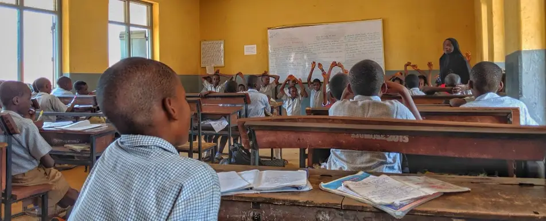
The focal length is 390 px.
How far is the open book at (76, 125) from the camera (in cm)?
295.1
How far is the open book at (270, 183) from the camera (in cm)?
136.5
